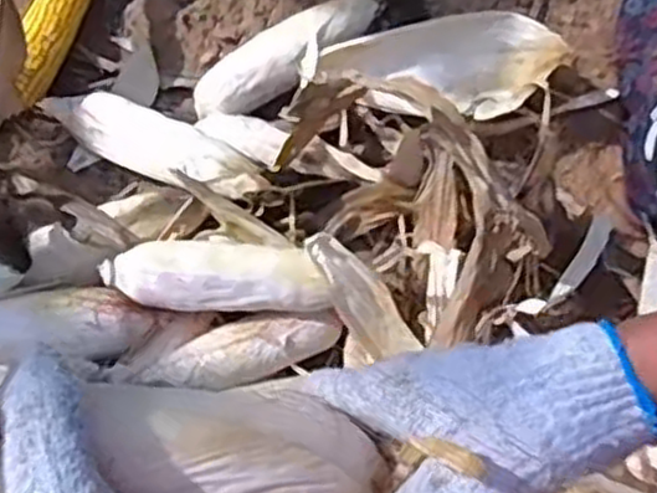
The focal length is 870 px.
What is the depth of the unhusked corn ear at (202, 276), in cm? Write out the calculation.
Edges: (102, 271), (324, 277)
Physical size ~ 18.2 cm
Size in pixels = sqrt((324 - 102)**2 + (277 - 271)**2) = 222 px
Distance = focal length * physical size / size in pixels = 870 * 18.2 / 222 = 71.3 cm
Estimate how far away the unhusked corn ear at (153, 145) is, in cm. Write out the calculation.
Edges: (43, 101), (261, 190)
Physical size ~ 21.3 cm
Size in pixels = sqrt((261 - 43)**2 + (190 - 101)**2) = 235 px
Distance = focal length * physical size / size in pixels = 870 * 21.3 / 235 = 78.9 cm
